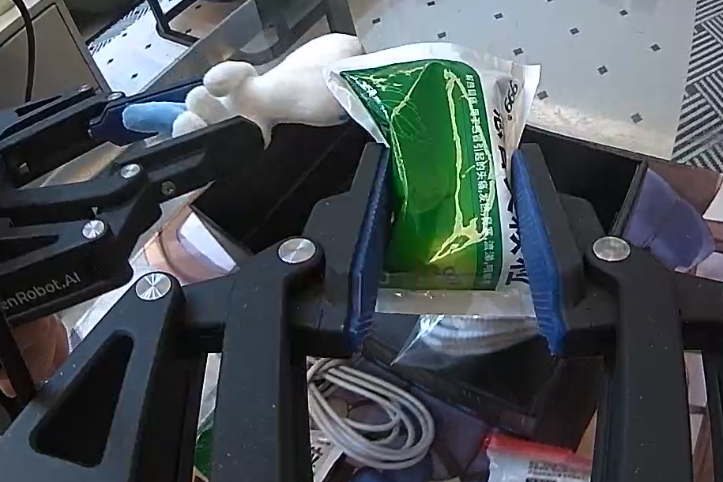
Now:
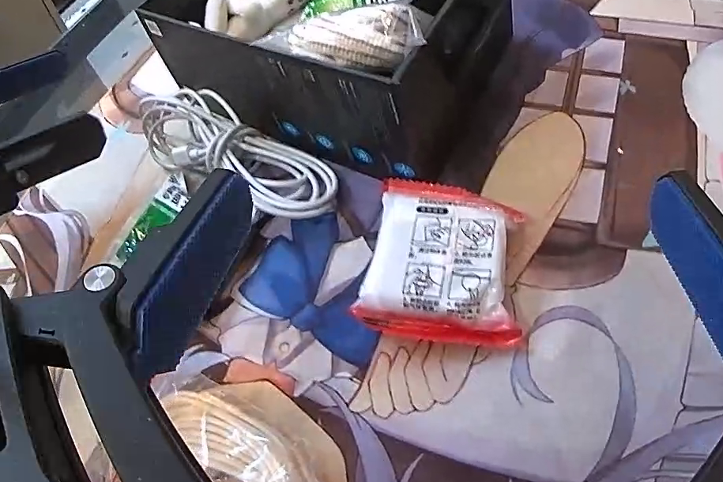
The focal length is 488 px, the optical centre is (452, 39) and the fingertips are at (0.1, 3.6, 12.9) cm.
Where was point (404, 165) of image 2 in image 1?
[510, 414]
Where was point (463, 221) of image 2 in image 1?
out of view
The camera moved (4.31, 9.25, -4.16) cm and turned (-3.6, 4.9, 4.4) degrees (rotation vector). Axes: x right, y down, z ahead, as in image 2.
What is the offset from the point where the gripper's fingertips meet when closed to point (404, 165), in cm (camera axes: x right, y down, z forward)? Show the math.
Match in image 1: (510, 414)
Lens distortion: too large to triangulate
Estimated depth ≈ 20.2 cm
Right of the camera = (x − centre x) × depth ÷ focal length = (404 − 452) × 20.2 ÷ 488 = -2.0 cm
Down from the camera = (y − centre y) × depth ÷ focal length = (165 − 39) × 20.2 ÷ 488 = 5.2 cm
From the fingertips = (right, down, depth) − fingertips = (-2.0, 5.2, 20.2) − (0.1, 3.6, 12.9) = (-2.1, 1.6, 7.3) cm
Between the fingers? no
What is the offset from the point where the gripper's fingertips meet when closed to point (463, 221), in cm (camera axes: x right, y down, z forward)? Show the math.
Match in image 1: out of view, so can't triangulate
Estimated depth ≈ 17.6 cm
Right of the camera ≈ 0.4 cm
Down from the camera ≈ 6.9 cm
From the fingertips = (right, down, depth) − fingertips = (0.4, 6.9, 17.6) − (0.1, 3.6, 12.9) = (0.3, 3.3, 4.7) cm
Between the fingers? no
